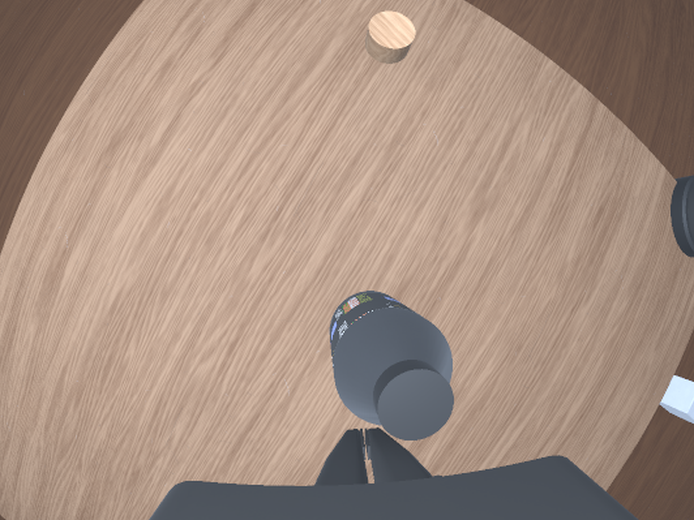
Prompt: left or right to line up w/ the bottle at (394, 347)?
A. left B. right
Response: B. right

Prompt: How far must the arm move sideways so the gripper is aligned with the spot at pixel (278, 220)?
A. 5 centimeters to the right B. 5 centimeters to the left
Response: B. 5 centimeters to the left

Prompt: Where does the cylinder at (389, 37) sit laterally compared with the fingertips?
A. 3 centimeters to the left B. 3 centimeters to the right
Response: B. 3 centimeters to the right

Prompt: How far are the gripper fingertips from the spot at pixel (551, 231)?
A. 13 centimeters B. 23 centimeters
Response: B. 23 centimeters

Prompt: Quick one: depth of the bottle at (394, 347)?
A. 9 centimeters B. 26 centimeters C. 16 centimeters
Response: C. 16 centimeters

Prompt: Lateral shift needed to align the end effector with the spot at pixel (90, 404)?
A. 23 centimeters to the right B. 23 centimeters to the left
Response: B. 23 centimeters to the left

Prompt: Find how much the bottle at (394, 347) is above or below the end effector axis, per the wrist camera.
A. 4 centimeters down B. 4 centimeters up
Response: B. 4 centimeters up

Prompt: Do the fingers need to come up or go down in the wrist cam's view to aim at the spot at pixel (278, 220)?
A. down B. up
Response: B. up

